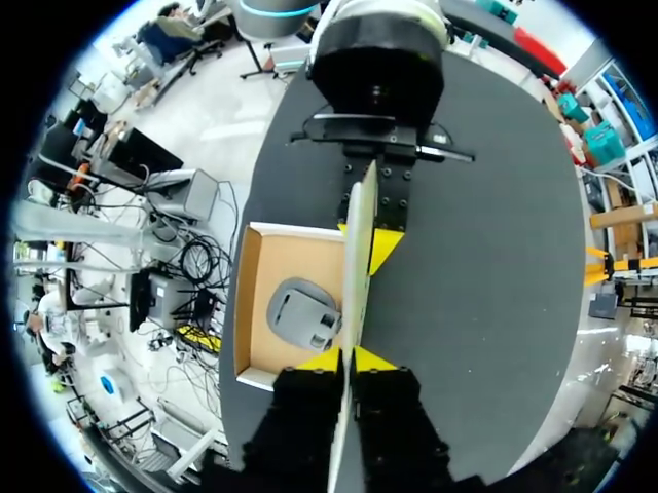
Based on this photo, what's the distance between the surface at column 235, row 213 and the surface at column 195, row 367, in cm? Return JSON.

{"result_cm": 100.6}

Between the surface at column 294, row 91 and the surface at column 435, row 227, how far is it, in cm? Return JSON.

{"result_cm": 33.4}

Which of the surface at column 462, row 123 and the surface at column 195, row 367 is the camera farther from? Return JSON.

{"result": "surface at column 195, row 367"}

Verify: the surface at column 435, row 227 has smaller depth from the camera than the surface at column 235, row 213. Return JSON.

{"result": true}

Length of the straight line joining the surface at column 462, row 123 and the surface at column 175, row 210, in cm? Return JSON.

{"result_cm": 111.3}

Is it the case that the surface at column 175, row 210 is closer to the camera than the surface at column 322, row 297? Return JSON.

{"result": false}

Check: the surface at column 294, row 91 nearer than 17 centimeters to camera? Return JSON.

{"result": false}

